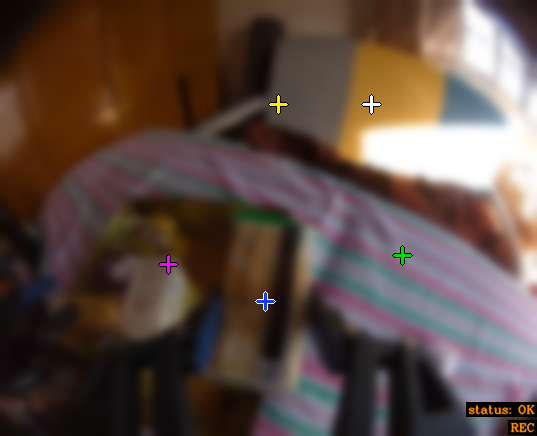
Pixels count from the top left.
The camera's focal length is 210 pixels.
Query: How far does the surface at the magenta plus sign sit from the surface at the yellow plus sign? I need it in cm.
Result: roughly 89.8cm
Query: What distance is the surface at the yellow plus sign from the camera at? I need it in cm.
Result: roughly 81.9cm
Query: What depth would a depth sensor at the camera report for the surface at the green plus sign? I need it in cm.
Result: roughly 26.9cm
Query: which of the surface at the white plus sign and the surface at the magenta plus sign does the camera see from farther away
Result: the surface at the white plus sign
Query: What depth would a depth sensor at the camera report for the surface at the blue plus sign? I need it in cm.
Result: roughly 10.3cm
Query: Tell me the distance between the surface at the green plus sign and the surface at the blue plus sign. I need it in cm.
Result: roughly 27.3cm
